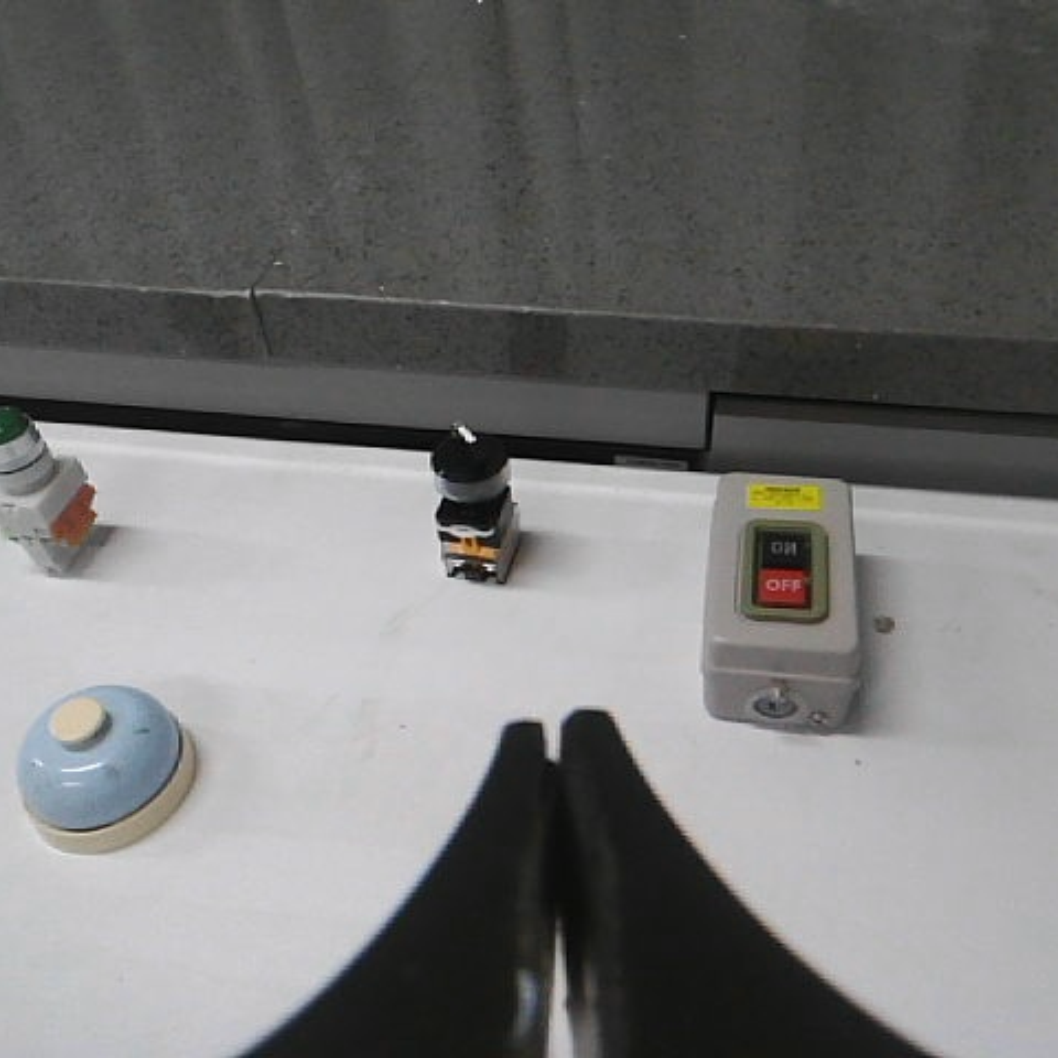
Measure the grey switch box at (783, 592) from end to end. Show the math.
Physical size ≈ 10.7 cm
Opposite edges: (778, 727), (789, 478)
Apparent size = √((789 − 778)² + (727 − 478)²) = 249 px
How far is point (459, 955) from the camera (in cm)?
7.1
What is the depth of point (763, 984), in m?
0.067
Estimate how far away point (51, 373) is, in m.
0.608
